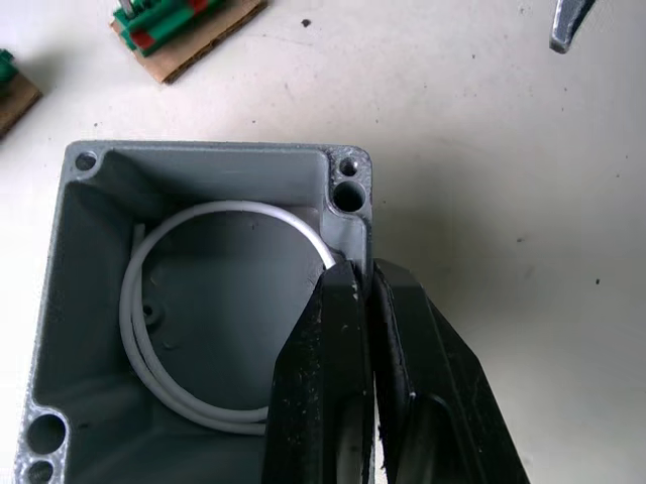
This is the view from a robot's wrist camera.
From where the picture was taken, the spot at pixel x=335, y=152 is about 0.090 m away.
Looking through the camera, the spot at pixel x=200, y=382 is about 0.107 m away.
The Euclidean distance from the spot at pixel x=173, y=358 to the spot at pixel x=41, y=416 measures 0.036 m.
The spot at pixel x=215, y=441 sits 0.099 m from the camera.
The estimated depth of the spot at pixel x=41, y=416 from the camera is 0.075 m.
